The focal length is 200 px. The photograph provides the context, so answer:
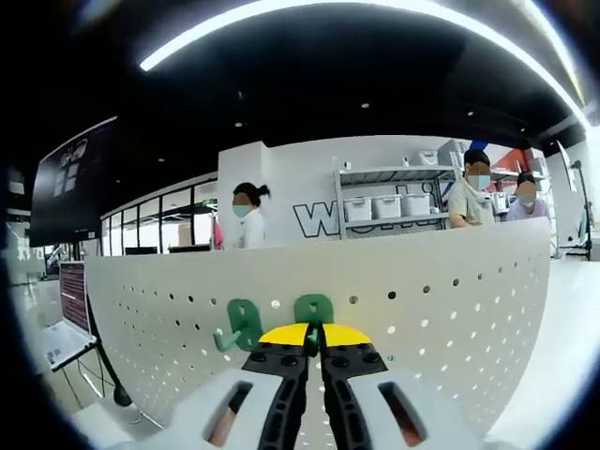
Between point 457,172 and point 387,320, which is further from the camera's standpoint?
point 457,172

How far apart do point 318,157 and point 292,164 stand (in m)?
0.366

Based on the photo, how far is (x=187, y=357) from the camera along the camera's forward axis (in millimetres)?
134

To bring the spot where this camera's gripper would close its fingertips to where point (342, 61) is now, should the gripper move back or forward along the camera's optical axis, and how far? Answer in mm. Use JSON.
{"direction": "forward", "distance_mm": 1348}

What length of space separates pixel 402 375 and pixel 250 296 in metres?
0.106

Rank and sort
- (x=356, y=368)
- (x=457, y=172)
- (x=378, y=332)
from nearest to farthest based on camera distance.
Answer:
(x=356, y=368) → (x=378, y=332) → (x=457, y=172)

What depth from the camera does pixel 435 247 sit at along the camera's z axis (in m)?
0.113

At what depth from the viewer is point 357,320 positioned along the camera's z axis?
0.118 meters

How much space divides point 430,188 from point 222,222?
299.3 cm

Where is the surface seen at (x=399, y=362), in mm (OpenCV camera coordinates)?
(66, 99, 113)

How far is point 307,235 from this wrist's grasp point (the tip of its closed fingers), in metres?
2.502

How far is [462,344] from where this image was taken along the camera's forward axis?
106mm

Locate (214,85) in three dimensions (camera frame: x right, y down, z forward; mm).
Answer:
(-1084, -1616, 1584)

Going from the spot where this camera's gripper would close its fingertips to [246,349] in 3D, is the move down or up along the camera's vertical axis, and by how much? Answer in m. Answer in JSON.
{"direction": "down", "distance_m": 0.036}

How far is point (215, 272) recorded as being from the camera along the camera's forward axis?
0.426ft

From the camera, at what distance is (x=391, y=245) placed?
11.7 cm

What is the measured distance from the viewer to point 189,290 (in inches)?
5.24

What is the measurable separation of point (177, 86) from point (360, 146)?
8.225 ft

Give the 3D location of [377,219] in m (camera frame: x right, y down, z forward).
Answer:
(0.694, -0.106, 1.999)

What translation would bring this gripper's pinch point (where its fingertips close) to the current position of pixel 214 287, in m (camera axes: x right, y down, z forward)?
(-0.083, -0.013, 0.002)

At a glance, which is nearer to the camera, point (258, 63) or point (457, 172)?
point (258, 63)

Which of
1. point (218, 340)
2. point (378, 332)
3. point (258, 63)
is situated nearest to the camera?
point (218, 340)

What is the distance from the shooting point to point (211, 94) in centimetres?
169.1

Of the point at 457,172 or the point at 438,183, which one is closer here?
the point at 457,172

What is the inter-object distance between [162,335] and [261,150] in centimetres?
279.1

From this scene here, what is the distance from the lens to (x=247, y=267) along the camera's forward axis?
4.99 inches

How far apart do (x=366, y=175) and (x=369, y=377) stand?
90.82 inches
